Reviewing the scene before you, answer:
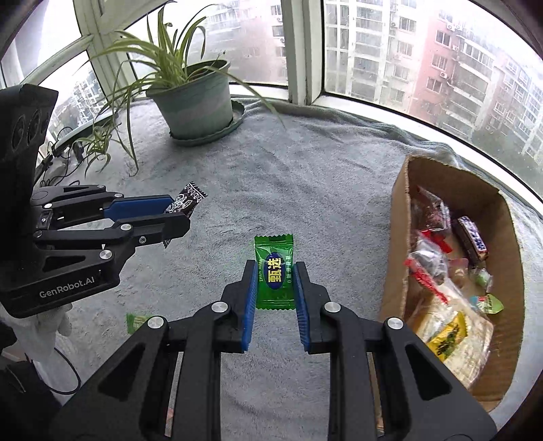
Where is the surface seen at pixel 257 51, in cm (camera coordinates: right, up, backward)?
(-3.3, 34.7, -34.7)

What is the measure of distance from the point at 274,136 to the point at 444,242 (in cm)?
28.5

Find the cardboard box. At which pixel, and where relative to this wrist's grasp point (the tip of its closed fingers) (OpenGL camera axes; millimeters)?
(400, 237), offset (110, 16, -27)

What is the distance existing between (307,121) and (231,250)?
26.0 centimetres

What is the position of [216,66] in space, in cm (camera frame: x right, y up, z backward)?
(-10.6, 27.6, -31.0)

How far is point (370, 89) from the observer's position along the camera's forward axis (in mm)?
310

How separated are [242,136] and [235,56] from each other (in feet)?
0.776

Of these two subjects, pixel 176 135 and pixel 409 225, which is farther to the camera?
pixel 176 135

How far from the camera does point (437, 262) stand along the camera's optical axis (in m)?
0.125

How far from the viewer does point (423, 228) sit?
17.8 cm

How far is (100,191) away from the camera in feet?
0.444

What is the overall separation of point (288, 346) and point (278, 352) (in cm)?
1.1

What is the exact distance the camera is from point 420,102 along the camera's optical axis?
27.2 cm

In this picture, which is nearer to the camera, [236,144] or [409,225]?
[409,225]

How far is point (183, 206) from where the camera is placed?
163mm

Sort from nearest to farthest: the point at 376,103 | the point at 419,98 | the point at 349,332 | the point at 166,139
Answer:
1. the point at 349,332
2. the point at 419,98
3. the point at 376,103
4. the point at 166,139

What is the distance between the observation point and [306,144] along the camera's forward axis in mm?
304

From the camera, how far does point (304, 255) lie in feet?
0.674
